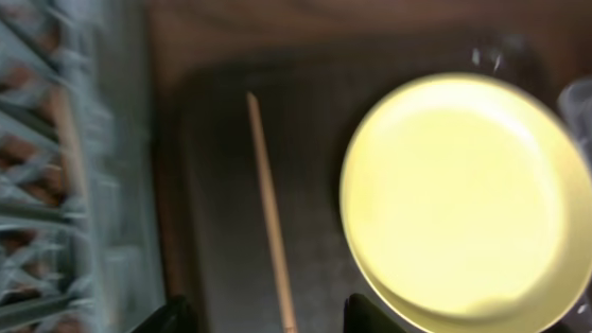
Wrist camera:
**If the wrist turned the camera toward the dish rack @ (41, 256), would it be turning right or left?**
left

**If you kept only the pixel columns with index above width / 2, would the part of the dish rack @ (41, 256) still be visible?**
no

